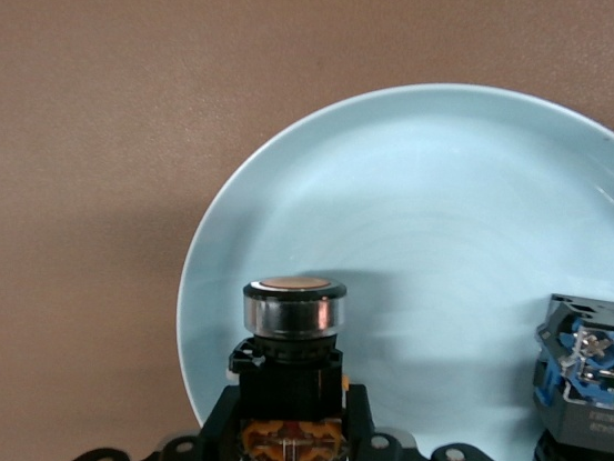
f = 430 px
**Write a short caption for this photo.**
Push-button switch over a plate

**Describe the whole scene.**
A round, light blue plate rests on a plain brown surface and runs off the right side of the view. Near the bottom is a push-button part with a shiny metal ring, a black body and an orange section, with black gripper parts around it. At the right edge is a dark grey and blue component with metal terminals.

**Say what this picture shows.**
A push-button switch with a metal ring is seen in front of a light blue plate on a brown surface, with a blue and dark grey component at the right.

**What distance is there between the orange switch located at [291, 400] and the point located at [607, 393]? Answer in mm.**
~94 millimetres

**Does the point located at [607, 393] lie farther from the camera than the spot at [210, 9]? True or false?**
false

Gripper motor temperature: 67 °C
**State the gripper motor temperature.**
67 °C

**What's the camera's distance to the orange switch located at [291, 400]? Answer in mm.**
~137 millimetres

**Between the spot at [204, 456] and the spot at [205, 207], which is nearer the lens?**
the spot at [204, 456]

